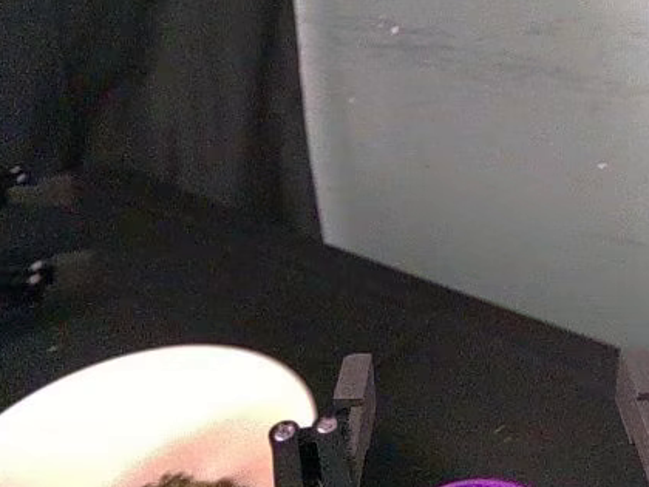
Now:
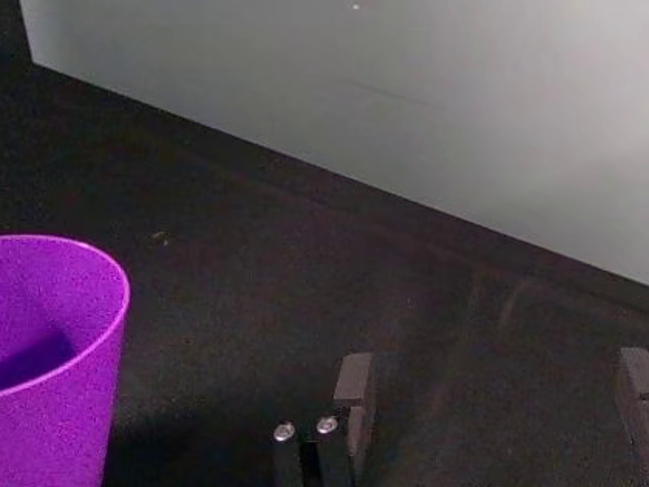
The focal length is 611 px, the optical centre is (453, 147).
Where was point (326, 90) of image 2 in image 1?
[578, 244]
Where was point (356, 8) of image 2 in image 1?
[602, 166]
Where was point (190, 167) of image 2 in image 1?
[500, 352]
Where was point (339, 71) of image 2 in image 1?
[589, 226]
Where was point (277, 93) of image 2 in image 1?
[529, 249]
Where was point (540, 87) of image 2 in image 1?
out of view
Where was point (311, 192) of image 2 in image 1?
[613, 375]
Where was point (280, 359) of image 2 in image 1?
out of view
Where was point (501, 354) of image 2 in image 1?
out of view
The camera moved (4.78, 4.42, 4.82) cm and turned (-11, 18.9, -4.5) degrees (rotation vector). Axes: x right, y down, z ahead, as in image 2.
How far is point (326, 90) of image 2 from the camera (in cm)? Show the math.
Match in image 1: (578, 244)
Lens distortion: small
With the camera's turn undone = (578, 244) rotated by (11, -18.9, 4.5) degrees = (370, 126)
Disparity in x = 370 - 326 = 44 px
Pixels from centre = 370 - 453 = -83 px
Depth = (focal length * move right - pixels from centre * move ahead) / disparity = (611 * 4.78 - (-83) * 4.82) / 44 = (2920.58 - (-400.06)) / 44 = 3320.64 / 44 = 75.5 cm
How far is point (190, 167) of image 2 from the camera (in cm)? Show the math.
Match in image 1: (500, 352)
Lens distortion: small
With the camera's turn undone = (500, 352) rotated by (11, -18.9, 4.5) degrees = (285, 227)
Disparity in x = 285 - 190 = 95 px
Pixels from centre = 285 - 453 = -168 px
Depth = (focal length * move right - pixels from centre * move ahead) / disparity = (611 * 4.78 - (-168) * 4.82) / 95 = (2920.58 - (-809.76)) / 95 = 3730.34 / 95 = 39.3 cm
